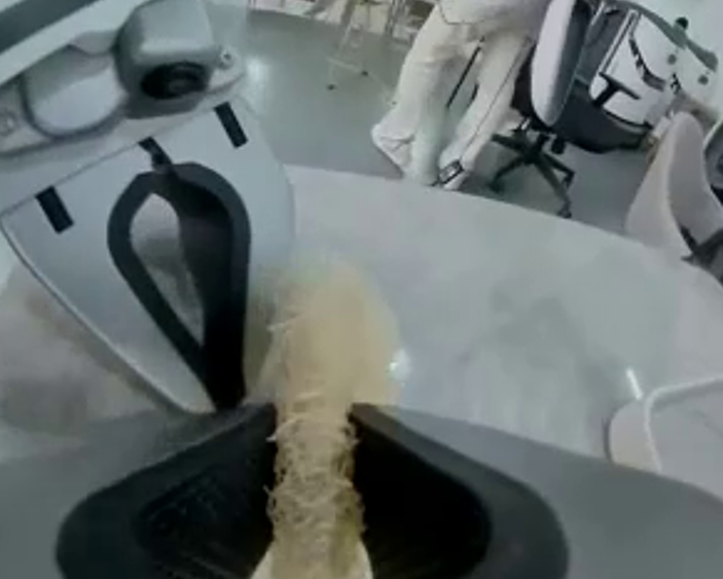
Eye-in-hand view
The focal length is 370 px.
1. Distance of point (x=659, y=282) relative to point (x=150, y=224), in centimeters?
43 centimeters
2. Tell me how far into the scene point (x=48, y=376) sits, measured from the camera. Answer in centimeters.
13 centimeters
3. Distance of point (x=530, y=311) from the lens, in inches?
10 inches
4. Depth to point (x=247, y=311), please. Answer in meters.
0.13 meters
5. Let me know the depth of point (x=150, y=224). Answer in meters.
0.20 meters
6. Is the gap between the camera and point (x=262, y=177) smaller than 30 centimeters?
Yes
